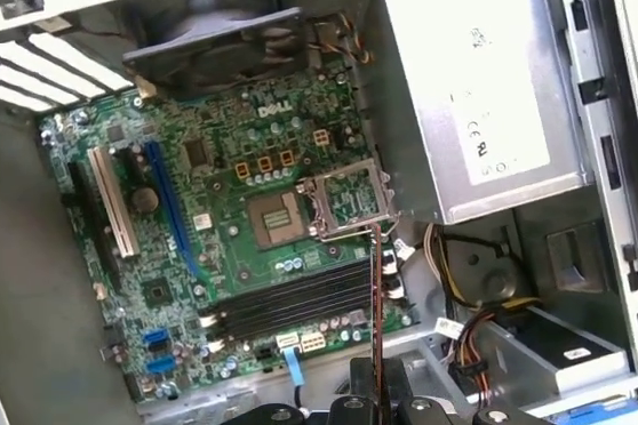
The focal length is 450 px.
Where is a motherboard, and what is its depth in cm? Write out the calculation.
Location: (221, 209)
Opposite edges: (87, 263), (387, 177)
Span in the image = √((387 - 87)² + (263 - 177)²) = 312 px
Real span ≈ 25.0 cm
Depth = focal length × real span / span in the image = 450 × 25.0 / 312 = 36.1 cm
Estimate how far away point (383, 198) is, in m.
0.344
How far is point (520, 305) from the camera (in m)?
0.351
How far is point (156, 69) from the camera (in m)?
0.236
